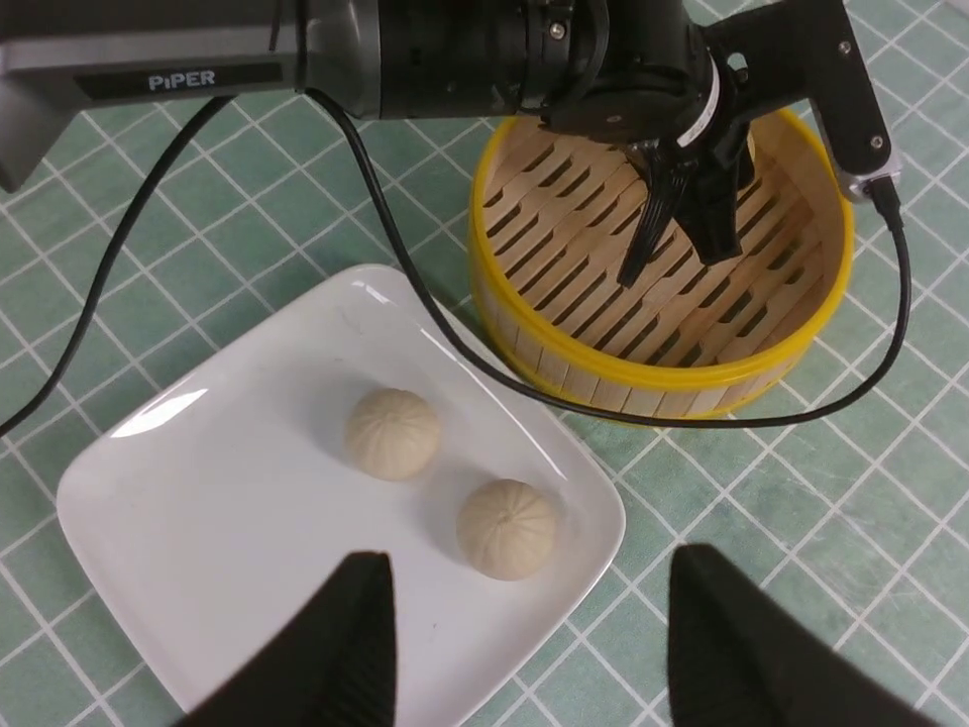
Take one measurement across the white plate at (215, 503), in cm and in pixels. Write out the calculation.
Real size ≈ 24.3 cm
Edges: (155, 672), (525, 399)
Size in pixels = sqrt((525 - 155)^2 + (672 - 399)^2) = 460 px
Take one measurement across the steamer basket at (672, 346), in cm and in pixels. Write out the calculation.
Real size ≈ 21.6 cm
Edges: (471, 273), (849, 260)
Size in pixels = sqrt((849 - 471)^2 + (273 - 260)^2) = 378 px
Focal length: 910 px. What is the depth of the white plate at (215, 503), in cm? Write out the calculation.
Distance = focal length * real size / size in pixels = 910 * 24.3 / 460 = 48.1 cm
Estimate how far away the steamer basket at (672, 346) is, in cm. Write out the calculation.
Distance = focal length * real size / size in pixels = 910 * 21.6 / 378 = 52.0 cm
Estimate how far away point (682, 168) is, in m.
0.406
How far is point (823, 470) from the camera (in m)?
0.538
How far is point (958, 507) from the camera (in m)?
0.532
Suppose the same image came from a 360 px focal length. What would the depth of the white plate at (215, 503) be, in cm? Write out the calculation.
Distance = focal length * real size / size in pixels = 360 * 24.3 / 460 = 19.0 cm
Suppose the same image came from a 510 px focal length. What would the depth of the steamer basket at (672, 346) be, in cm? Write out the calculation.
Distance = focal length * real size / size in pixels = 510 * 21.6 / 378 = 29.1 cm
